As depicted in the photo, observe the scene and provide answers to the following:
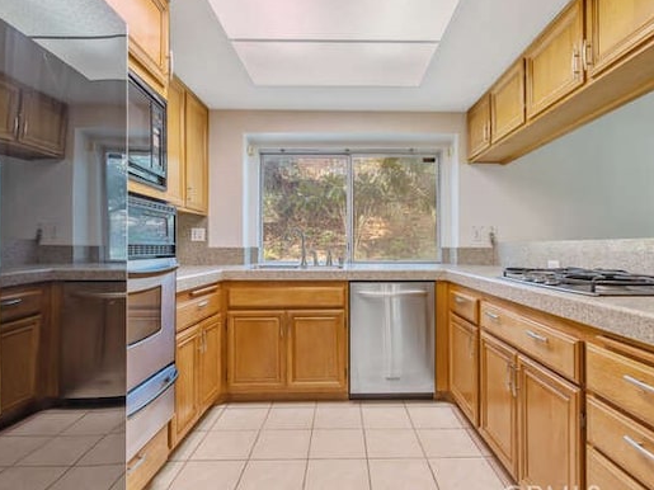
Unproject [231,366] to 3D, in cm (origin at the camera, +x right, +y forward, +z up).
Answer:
(-61, 270, -78)

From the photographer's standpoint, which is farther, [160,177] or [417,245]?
[417,245]

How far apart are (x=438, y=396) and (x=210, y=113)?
2.67 meters

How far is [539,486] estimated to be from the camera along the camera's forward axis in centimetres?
140

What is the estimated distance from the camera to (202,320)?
2360 millimetres

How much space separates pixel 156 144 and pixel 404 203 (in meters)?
2.20

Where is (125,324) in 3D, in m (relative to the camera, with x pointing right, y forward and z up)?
(-0.57, 1.20, -0.22)

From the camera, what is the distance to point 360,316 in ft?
8.88

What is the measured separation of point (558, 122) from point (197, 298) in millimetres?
2171

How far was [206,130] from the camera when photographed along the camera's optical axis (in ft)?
10.6

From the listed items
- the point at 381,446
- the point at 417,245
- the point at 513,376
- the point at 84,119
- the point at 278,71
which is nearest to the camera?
the point at 84,119

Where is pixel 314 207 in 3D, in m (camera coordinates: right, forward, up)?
(-0.10, 3.50, 0.32)

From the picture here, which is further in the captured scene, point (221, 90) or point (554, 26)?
point (221, 90)

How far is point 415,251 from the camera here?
3.47 meters

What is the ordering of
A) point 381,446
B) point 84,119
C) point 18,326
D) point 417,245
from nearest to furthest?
point 18,326 → point 84,119 → point 381,446 → point 417,245

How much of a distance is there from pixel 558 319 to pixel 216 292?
1923 mm

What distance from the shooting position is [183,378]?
6.88 feet

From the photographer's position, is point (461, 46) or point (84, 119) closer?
point (84, 119)

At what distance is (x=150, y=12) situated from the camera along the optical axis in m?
1.68

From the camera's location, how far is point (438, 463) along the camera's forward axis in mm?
1900

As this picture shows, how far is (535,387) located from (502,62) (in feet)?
5.88

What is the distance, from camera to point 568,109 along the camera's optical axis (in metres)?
1.96

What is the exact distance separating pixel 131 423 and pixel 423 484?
119 cm
